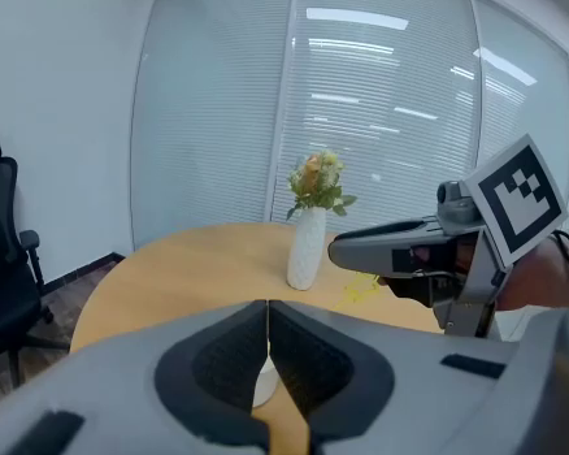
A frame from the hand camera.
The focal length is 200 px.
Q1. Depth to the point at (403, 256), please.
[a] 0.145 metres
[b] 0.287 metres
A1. [a] 0.145 metres

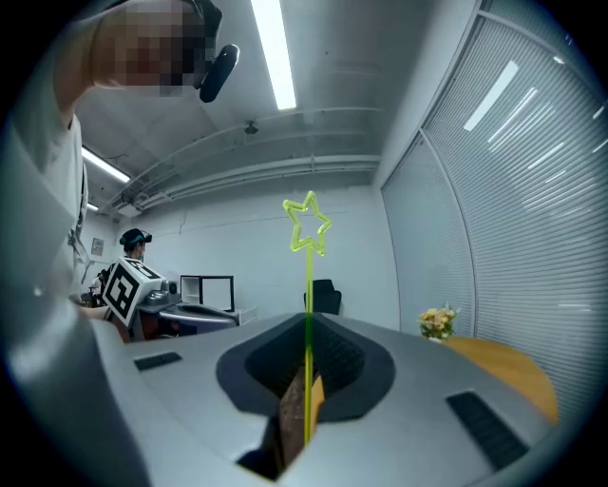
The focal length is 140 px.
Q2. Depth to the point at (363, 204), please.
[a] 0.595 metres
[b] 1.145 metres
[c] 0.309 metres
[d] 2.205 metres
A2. [d] 2.205 metres

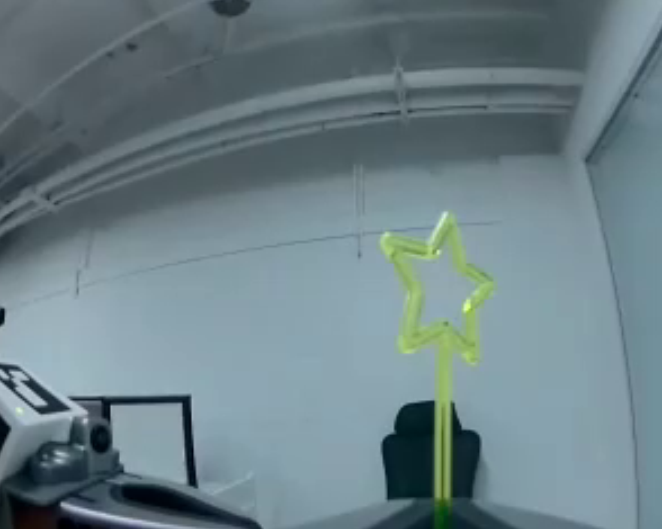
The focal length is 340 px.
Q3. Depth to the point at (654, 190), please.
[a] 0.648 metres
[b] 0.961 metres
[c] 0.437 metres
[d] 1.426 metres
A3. [b] 0.961 metres

